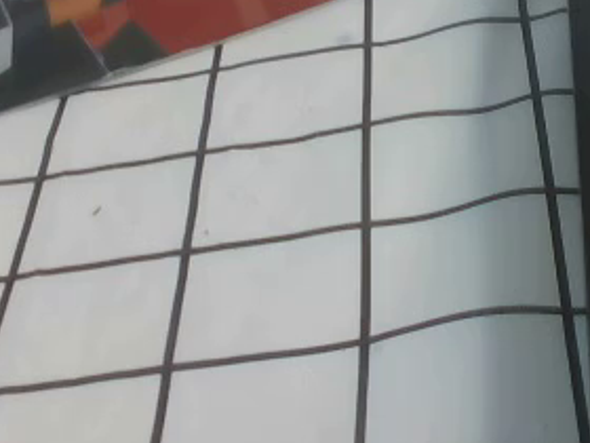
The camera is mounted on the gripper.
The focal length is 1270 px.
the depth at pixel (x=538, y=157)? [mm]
Approx. 324 mm.

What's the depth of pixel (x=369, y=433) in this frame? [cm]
Approx. 27.5 cm.

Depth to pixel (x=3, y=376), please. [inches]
Approx. 12.4 in.

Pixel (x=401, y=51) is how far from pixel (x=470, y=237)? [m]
Approx. 0.083 m.

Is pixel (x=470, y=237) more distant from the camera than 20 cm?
Yes.

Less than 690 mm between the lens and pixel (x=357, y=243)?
Yes.

